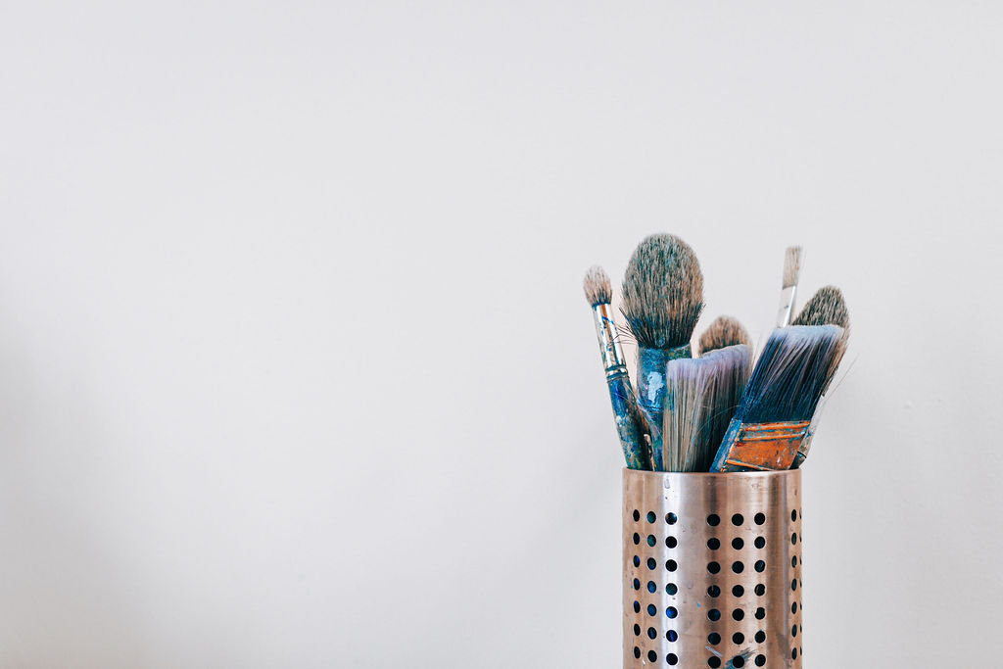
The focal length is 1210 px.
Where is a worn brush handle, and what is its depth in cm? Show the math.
Pixel: (621, 392)
Opposite edges: (598, 304), (641, 468)
Size in pixels = sqrt((641 - 598)^2 + (468 - 304)^2) = 170 px
Real size ≈ 11.4 cm
Distance = focal length * real size / size in pixels = 1210 * 11.4 / 170 = 81.1 cm
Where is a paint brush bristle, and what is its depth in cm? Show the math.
Pixel: (701, 406)
Opposite edges: (674, 470), (726, 346)
Size in pixels = sqrt((726 - 674)^2 + (470 - 346)^2) = 134 px
Real size ≈ 8.7 cm
Distance = focal length * real size / size in pixels = 1210 * 8.7 / 134 = 78.6 cm
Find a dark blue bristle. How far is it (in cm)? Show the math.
Pixel: (791, 374)
Opposite edges: (747, 423), (835, 325)
Size in pixels = sqrt((835 - 747)^2 + (423 - 325)^2) = 132 px
Real size ≈ 8.3 cm
Distance = focal length * real size / size in pixels = 1210 * 8.3 / 132 = 76.1 cm
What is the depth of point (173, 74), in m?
1.021
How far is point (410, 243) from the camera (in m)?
0.985
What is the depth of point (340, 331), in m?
0.989
